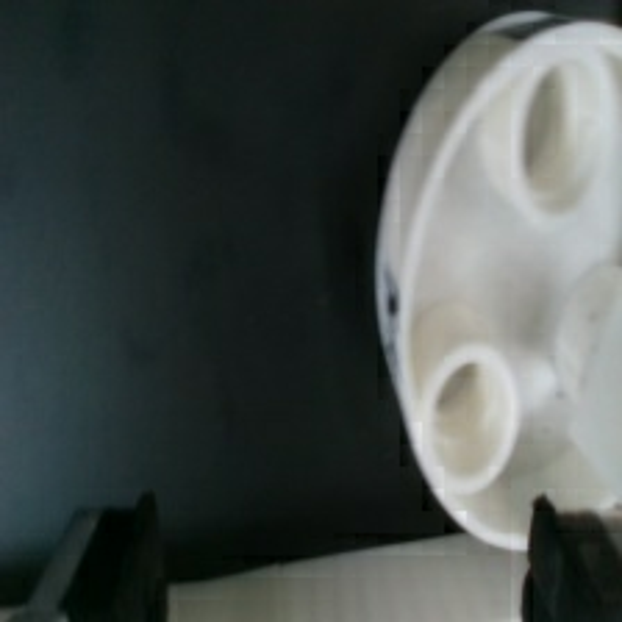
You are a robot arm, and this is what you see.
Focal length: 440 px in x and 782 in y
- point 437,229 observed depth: 6.2 in.
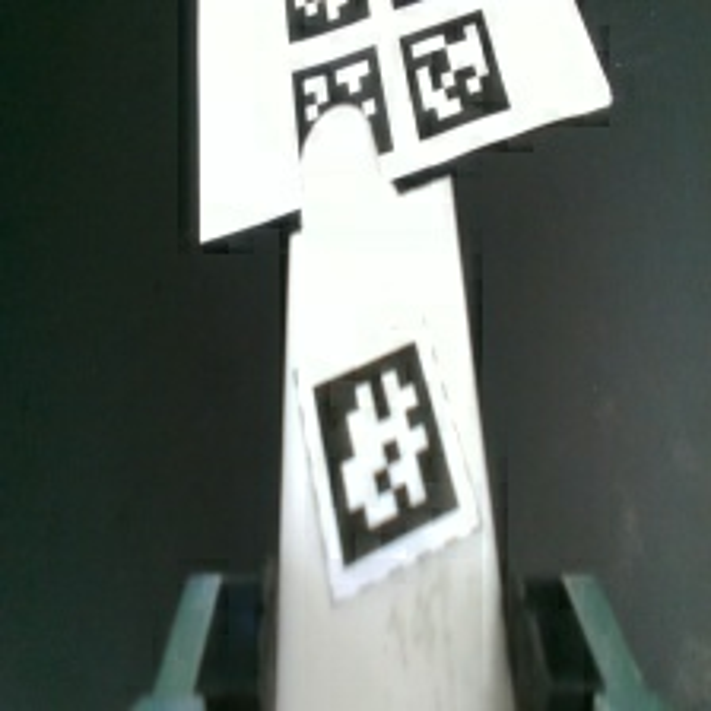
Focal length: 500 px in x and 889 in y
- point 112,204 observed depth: 10.3 in.
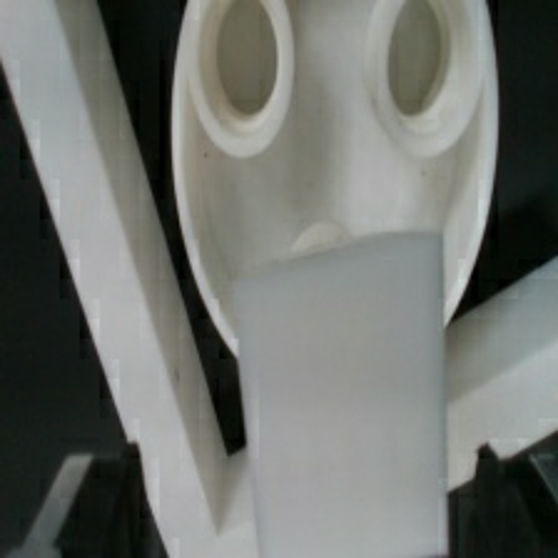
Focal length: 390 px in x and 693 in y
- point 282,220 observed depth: 6.0 in.
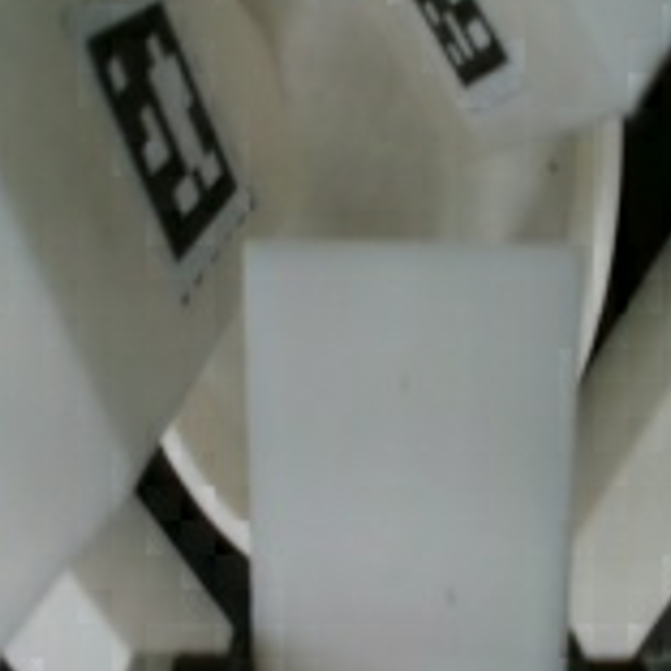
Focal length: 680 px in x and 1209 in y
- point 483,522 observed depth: 3.2 in.
